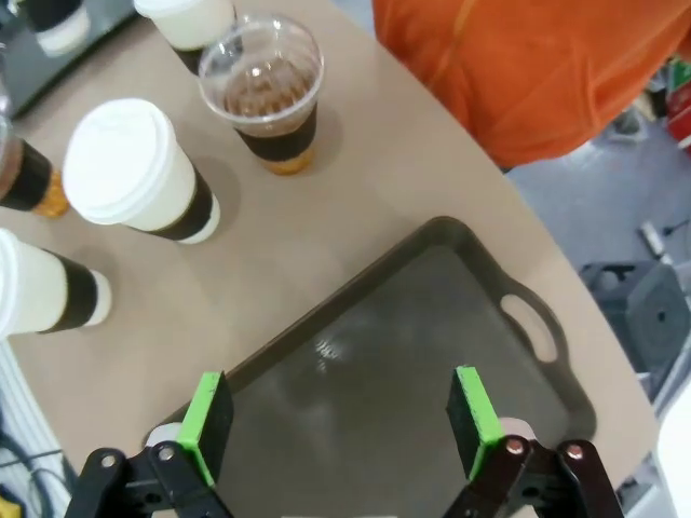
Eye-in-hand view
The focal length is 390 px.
The spot at <520, 267> or the spot at <109, 182>, farther from camera?
Answer:
The spot at <520, 267>
quick q: the spot at <445, 96> farther from cam than the spot at <129, 232>? Yes or no?
Answer:
Yes
need distance the spot at <247, 421> to the spot at <109, 182>
Answer:
24.9 cm
How far into the scene is the spot at <420, 287>, counting from the camera?
Answer:
36.8 cm
What is the depth value of the spot at <529, 86>?
Answer:
34.4 cm
Need depth of the spot at <247, 421> from the camera.
Answer:
35.0 cm
For the log: distance between the spot at <420, 287> and the spot at <520, 267>?
Answer:
11.0 cm
How far apart are the spot at <529, 86> and the spot at <129, 232> in real space, point to point?
Answer:
45.2 cm
